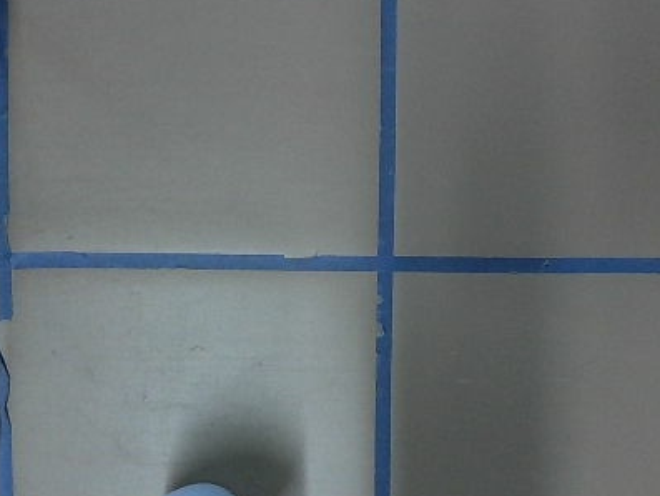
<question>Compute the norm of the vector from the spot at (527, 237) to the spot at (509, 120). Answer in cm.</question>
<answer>About 7.4 centimeters apart.</answer>
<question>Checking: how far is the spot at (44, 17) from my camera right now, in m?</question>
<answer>Close to 0.489 meters.</answer>
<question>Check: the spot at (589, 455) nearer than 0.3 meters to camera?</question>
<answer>no</answer>
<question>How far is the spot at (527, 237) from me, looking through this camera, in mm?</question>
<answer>The spot at (527, 237) sits about 483 millimeters away.</answer>
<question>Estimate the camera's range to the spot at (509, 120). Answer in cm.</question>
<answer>I'd say 48.1 centimeters.</answer>
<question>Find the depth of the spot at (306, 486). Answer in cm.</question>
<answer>Looks like 49.6 centimeters.</answer>
